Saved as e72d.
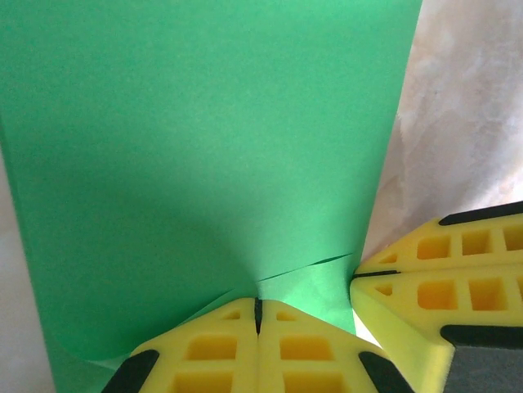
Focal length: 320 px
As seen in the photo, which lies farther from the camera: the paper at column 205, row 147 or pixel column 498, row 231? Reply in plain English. Pixel column 498, row 231 is further.
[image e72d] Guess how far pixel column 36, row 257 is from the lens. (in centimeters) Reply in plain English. It's 6.0 cm away.
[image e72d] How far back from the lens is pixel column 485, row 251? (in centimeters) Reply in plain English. The depth is 10.0 cm.
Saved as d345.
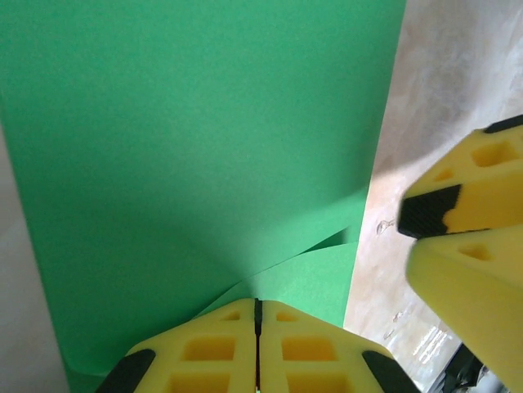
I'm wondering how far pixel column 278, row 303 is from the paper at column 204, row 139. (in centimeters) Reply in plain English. Roughly 4.7 cm in a straight line.
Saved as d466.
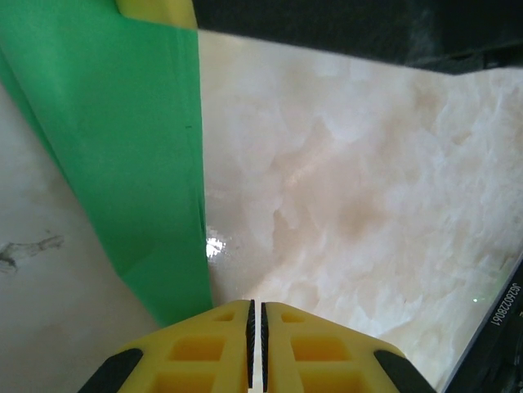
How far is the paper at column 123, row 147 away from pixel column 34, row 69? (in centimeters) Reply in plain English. That's roughly 2.4 cm.
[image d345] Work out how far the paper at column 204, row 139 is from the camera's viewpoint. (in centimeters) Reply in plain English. About 7.1 cm from the camera.
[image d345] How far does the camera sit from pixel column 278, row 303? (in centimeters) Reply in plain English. I'd estimate 8.6 cm.
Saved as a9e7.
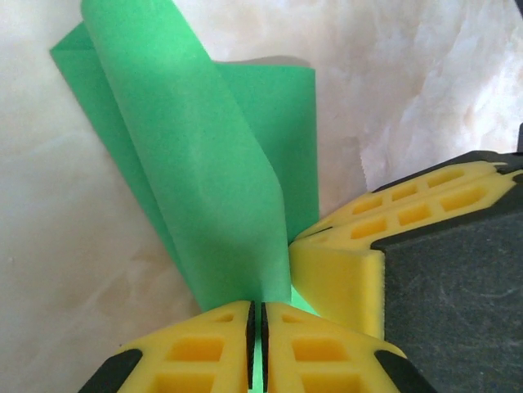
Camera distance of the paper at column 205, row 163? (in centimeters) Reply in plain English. Maybe 7.6 cm.
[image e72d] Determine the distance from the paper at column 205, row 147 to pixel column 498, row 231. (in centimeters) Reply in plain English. About 9.0 cm apart.
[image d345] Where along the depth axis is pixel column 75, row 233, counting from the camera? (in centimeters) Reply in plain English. Looks like 6.0 cm.
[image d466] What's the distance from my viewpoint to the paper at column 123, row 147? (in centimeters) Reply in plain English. Somewhere near 8.1 cm.
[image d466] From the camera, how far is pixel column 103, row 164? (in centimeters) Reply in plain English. It's about 7.9 cm away.
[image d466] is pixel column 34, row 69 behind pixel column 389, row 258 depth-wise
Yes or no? no
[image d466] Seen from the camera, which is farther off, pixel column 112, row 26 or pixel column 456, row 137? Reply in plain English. Pixel column 456, row 137 is more distant.
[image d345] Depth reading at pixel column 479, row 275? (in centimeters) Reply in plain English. 6.6 cm.
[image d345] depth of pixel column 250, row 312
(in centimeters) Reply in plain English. Close to 8.1 cm.
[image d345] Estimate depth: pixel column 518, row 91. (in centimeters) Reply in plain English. Roughly 19.8 cm.
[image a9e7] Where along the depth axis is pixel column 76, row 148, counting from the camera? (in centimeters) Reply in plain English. 7.3 cm from the camera.
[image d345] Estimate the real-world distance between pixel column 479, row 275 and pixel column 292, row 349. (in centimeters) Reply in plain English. Somewhere around 4.2 cm.
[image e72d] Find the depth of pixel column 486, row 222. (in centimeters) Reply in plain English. Depth: 10.0 cm.
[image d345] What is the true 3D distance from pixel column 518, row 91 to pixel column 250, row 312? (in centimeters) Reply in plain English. Roughly 22.3 cm.
